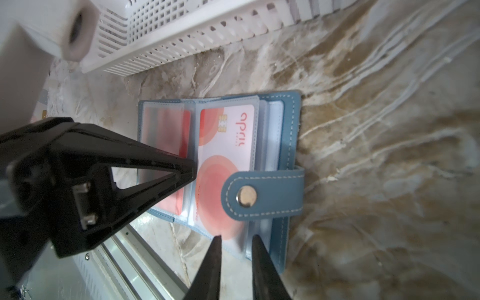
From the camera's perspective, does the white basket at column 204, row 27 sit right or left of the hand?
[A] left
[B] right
[A] left
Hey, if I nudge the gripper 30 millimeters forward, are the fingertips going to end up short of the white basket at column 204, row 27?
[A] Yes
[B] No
[A] Yes
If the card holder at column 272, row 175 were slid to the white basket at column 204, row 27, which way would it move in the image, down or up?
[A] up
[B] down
[A] up
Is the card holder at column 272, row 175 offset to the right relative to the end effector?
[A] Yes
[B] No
[A] Yes
